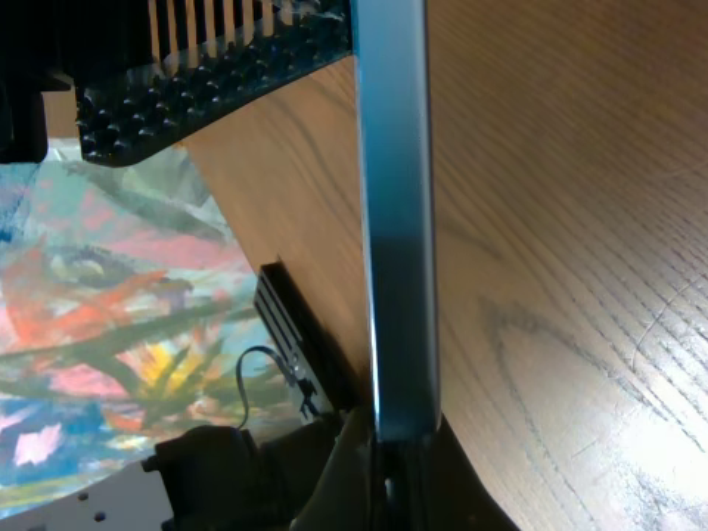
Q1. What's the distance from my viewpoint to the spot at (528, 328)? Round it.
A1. 25 centimeters

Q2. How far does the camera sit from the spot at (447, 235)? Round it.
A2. 29 centimeters

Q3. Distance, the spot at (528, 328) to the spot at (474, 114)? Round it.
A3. 12 centimeters

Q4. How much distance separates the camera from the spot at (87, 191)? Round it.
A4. 76 centimeters

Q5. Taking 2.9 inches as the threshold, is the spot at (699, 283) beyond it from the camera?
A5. Yes

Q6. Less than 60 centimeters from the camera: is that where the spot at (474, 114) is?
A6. Yes

